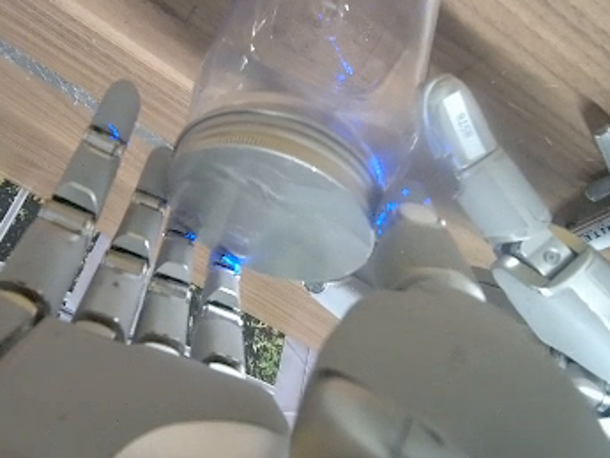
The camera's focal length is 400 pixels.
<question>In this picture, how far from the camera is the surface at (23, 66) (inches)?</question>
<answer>Approx. 11.5 inches.</answer>
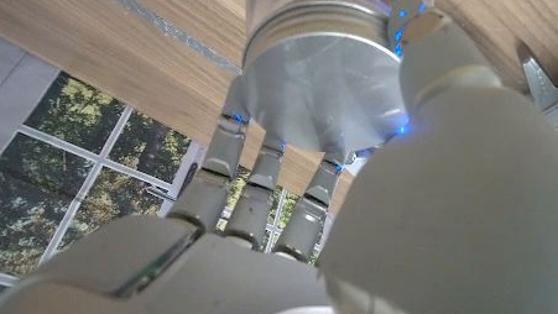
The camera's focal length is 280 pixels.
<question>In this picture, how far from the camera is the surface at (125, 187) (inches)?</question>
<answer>Approx. 20.0 inches.</answer>
